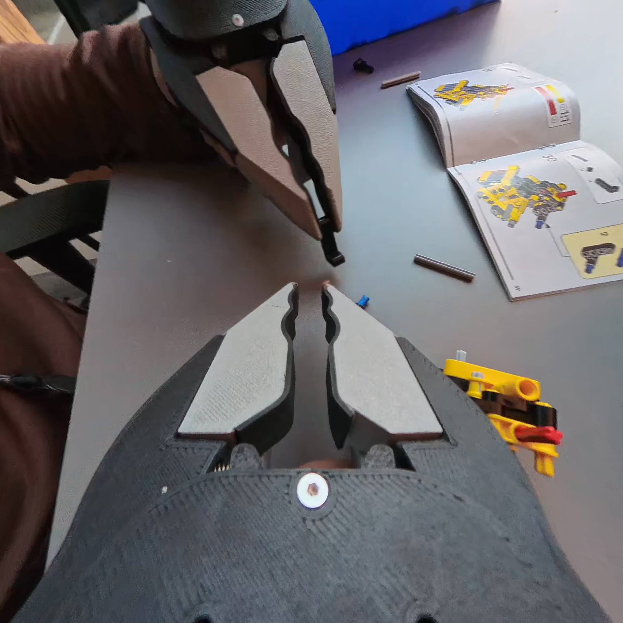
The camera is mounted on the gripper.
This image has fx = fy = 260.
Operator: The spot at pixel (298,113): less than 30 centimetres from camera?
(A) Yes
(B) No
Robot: (A)
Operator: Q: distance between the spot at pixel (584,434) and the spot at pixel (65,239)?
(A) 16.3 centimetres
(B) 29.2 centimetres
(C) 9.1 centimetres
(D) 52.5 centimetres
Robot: (D)
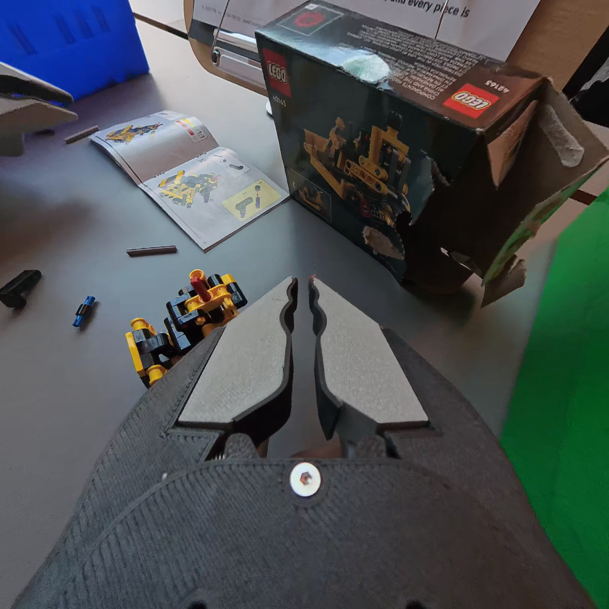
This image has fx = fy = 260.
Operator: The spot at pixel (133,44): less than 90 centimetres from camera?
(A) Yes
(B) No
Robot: (A)
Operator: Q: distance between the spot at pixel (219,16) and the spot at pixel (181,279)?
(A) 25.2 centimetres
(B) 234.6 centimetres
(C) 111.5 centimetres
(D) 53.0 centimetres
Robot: (A)
